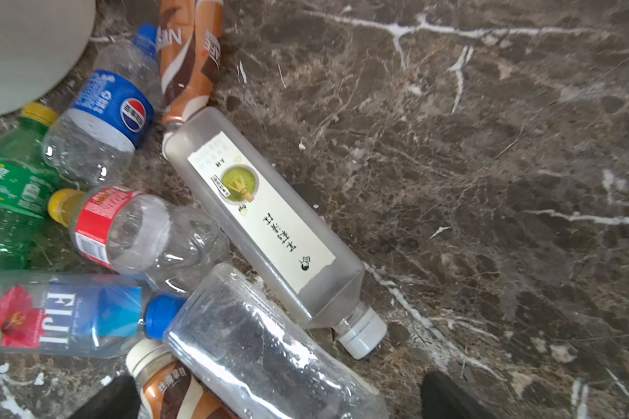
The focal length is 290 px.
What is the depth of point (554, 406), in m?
0.199
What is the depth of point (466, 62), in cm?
27.4
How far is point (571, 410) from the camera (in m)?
0.197
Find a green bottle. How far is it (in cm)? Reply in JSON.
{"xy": [10, 183], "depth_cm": 24.4}
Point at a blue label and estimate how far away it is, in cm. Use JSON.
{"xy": [109, 98], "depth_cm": 24.8}
